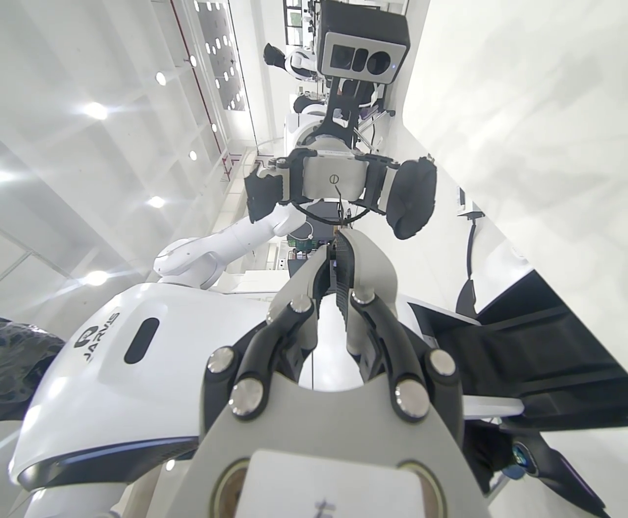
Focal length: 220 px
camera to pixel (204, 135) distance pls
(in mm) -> Around 6245 mm.
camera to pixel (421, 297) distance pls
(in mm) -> Around 1817 mm.
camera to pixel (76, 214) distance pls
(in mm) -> Around 3593 mm.
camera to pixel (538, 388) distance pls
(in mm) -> Around 507 mm.
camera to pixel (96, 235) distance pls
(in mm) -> Around 3893 mm.
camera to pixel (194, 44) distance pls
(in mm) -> Around 5334 mm.
